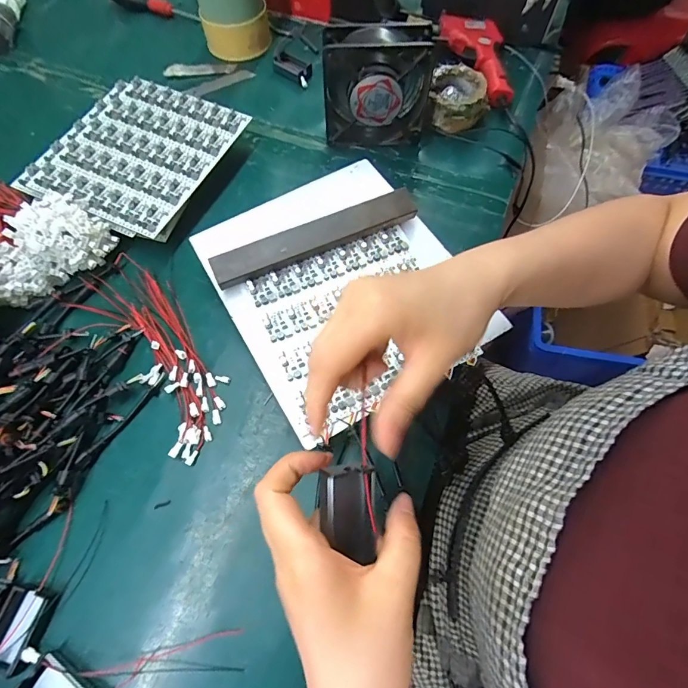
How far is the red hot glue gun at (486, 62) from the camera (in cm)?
54.2
